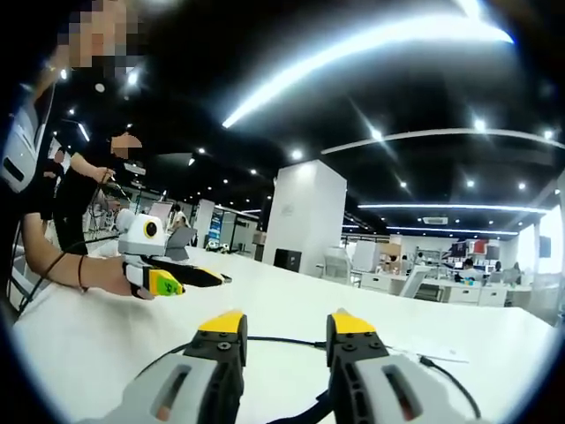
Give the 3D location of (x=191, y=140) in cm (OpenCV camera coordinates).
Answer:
(-196.2, -178.8, 325.7)

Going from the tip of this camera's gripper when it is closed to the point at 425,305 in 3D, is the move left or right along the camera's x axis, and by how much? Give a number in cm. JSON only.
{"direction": "right", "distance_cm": 57.1}

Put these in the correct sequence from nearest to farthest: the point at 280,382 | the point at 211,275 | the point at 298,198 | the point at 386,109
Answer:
the point at 280,382 → the point at 211,275 → the point at 386,109 → the point at 298,198

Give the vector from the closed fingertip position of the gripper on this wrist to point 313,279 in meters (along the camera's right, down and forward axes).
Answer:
(0.161, 0.267, 0.937)

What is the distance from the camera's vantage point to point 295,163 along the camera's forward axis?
3685 millimetres

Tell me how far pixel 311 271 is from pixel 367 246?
1068 mm

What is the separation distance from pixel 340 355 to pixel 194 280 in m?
0.223

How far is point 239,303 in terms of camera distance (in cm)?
43.2

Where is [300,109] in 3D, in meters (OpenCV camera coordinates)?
(0.226, -1.654, 2.277)

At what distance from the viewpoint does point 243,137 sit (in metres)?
3.119

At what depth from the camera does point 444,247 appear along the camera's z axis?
4498 mm

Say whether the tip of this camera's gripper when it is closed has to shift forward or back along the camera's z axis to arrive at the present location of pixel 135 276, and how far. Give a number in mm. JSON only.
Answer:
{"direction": "forward", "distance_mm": 36}

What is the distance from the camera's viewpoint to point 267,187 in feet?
16.341

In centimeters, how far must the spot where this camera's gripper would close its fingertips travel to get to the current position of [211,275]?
15.2

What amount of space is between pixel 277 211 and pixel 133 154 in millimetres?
4313

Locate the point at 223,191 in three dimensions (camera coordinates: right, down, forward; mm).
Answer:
(-1863, -1039, 5428)

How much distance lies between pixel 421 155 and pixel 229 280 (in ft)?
11.293

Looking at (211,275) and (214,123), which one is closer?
(211,275)

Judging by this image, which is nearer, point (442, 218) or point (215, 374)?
point (215, 374)

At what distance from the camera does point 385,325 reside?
37.1 cm

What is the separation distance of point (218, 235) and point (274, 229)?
2.915m

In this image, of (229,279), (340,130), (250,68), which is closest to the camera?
(229,279)

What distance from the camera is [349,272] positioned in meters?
2.260

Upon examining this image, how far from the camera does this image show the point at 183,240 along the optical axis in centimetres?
81.6

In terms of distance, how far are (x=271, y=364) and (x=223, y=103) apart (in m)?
3.057

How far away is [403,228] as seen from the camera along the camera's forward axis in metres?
5.057
